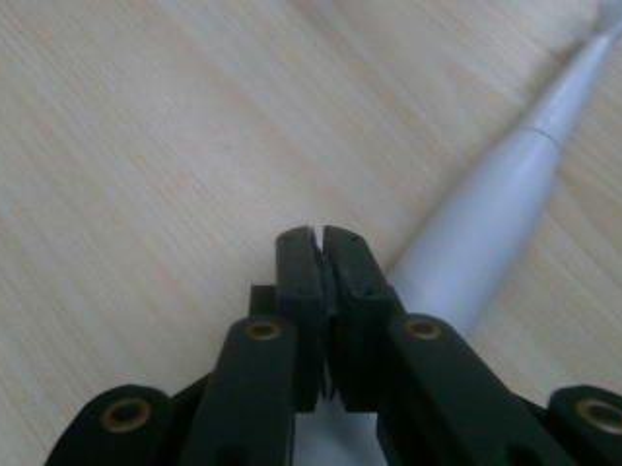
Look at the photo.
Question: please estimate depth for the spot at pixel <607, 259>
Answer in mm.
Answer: 143 mm

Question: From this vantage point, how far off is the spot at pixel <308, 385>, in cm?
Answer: 7.5 cm

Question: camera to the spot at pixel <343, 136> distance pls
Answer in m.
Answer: 0.140 m

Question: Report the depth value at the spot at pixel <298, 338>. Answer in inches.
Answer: 3.0 in

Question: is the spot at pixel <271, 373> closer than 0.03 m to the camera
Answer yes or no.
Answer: no

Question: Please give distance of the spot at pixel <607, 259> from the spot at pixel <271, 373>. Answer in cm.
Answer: 13.1 cm

